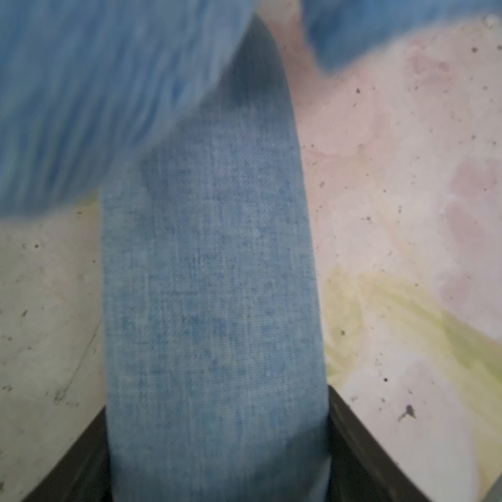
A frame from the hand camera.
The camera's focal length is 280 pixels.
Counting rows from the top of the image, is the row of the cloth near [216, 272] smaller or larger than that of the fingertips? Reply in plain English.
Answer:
The row number is smaller for the cloth near [216, 272].
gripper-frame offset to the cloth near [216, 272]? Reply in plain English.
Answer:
To get to the cloth near [216, 272]: 0 centimetres to the left, 5 centimetres up and 0 centimetres back.
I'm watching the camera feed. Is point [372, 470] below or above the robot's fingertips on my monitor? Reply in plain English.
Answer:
Point [372, 470] appears below the robot's fingertips in the 2D image.
